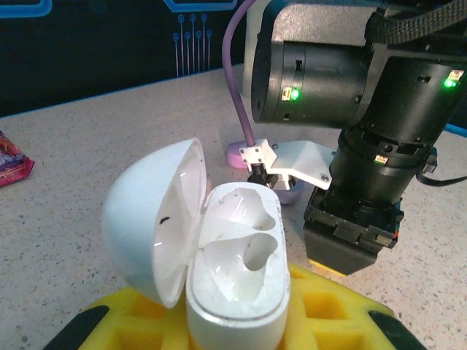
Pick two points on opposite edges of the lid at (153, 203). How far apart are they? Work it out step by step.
Real size ≈ 3.1 cm
Opposite edges: (139, 291), (163, 148)
Size in pixels = √((163 − 139)² + (291 − 148)²) = 145 px
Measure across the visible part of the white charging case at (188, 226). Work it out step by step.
Real size ≈ 4.2 cm
Opposite edges: (125, 170), (286, 314)
Size in pixels = √((286 − 125)² + (314 − 170)²) = 216 px
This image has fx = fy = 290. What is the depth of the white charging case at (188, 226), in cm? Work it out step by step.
Depth = focal length × real size ÷ size in pixels = 290 × 4.2 ÷ 216 = 5.6 cm
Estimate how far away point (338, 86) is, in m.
0.15
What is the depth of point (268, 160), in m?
0.23
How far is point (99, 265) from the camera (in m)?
0.26
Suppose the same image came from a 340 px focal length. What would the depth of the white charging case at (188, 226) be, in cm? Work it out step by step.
Depth = focal length × real size ÷ size in pixels = 340 × 4.2 ÷ 216 = 6.6 cm
